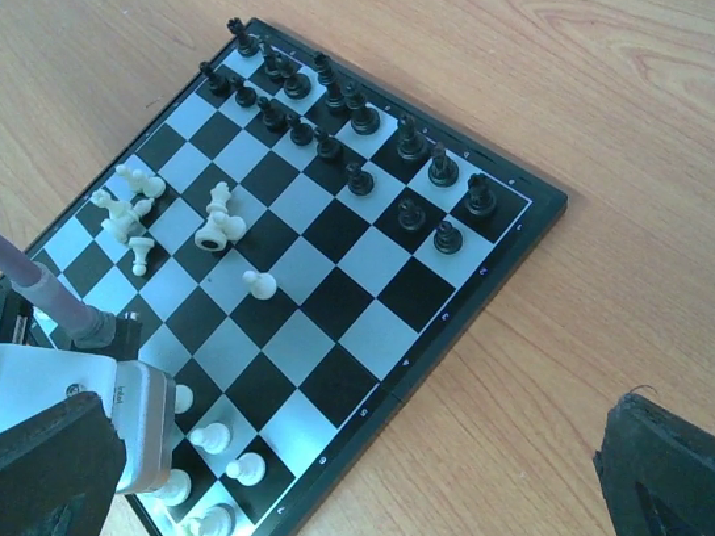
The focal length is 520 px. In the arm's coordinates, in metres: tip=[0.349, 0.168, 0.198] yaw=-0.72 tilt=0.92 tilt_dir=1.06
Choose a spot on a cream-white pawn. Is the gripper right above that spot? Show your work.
Cream-white pawn: at (262, 285)
Where the gripper would land: (454, 460)
Gap right in the picture: about -0.101 m
Gap up in the picture: about 0.091 m
Picture right, in the arm's axes = (cos(yaw), sin(yaw)) = (cos(-0.72), sin(-0.72)) = (0.752, -0.659)
Picture up, in the arm's axes = (-sin(yaw), cos(yaw)) = (0.659, 0.752)
Move = gap right * picture right + gap up * picture up = -0.101 * (0.752, -0.659) + 0.091 * (0.659, 0.752) = (-0.016, 0.135) m
Target = tip + move = (0.349, 0.168) + (-0.016, 0.135) = (0.333, 0.303) m
Distance to move = sqrt((-0.016)^2 + 0.135^2) = 0.136 m
Lined up (within 0.02 m)? 0.136 >= 0.02, so no
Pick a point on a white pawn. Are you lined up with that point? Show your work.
White pawn: at (247, 469)
Where the gripper would land: (454, 460)
Gap right in the picture: about -0.103 m
Gap up in the picture: about -0.007 m
Picture right, in the arm's axes = (cos(yaw), sin(yaw)) = (cos(-0.72), sin(-0.72)) = (0.752, -0.659)
Picture up, in the arm's axes = (-sin(yaw), cos(yaw)) = (0.659, 0.752)
Move = gap right * picture right + gap up * picture up = -0.103 * (0.752, -0.659) + (-0.007) * (0.659, 0.752) = (-0.082, 0.063) m
Target = tip + move = (0.349, 0.168) + (-0.082, 0.063) = (0.267, 0.231) m
Distance to move = sqrt((-0.082)^2 + 0.063^2) = 0.103 m
Lined up (within 0.02 m)? 0.103 >= 0.02, so no
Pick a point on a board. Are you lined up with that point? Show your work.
Board: at (308, 368)
Where the gripper would land: (454, 460)
Gap right in the picture: about -0.074 m
Gap up in the picture: about 0.045 m
Picture right, in the arm's axes = (cos(yaw), sin(yaw)) = (cos(-0.72), sin(-0.72)) = (0.752, -0.659)
Picture up, in the arm's axes = (-sin(yaw), cos(yaw)) = (0.659, 0.752)
Move = gap right * picture right + gap up * picture up = -0.074 * (0.752, -0.659) + 0.045 * (0.659, 0.752) = (-0.026, 0.083) m
Target = tip + move = (0.349, 0.168) + (-0.026, 0.083) = (0.323, 0.251) m
Distance to move = sqrt((-0.026)^2 + 0.083^2) = 0.087 m
Lined up (within 0.02 m)? 0.087 >= 0.02, so no
